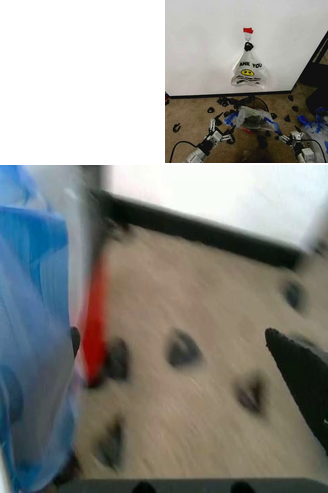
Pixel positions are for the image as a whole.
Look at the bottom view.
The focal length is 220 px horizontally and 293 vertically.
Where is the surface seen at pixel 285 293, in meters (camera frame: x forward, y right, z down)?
(0.537, 0.282, -0.061)

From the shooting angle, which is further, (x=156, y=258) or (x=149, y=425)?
(x=156, y=258)

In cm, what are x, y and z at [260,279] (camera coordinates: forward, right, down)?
(54.3, 22.8, -8.8)

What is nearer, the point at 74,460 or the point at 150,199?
the point at 74,460

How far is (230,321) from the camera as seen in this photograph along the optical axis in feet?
1.54

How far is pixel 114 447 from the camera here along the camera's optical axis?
31.7 centimetres

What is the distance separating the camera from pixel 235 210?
1.656 ft

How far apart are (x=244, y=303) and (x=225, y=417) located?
0.693 feet

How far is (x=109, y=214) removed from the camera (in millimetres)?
548

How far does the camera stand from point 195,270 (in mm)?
519

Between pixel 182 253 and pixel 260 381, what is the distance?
0.27m

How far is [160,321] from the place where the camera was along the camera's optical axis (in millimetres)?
436

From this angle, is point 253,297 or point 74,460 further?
point 253,297

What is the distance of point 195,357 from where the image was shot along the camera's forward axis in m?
0.41

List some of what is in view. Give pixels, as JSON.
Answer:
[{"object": "blue handle", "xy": [7, 336]}]

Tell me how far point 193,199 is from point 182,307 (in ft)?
0.63

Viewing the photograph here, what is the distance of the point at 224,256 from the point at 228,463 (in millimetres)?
360

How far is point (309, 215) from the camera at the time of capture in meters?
0.49
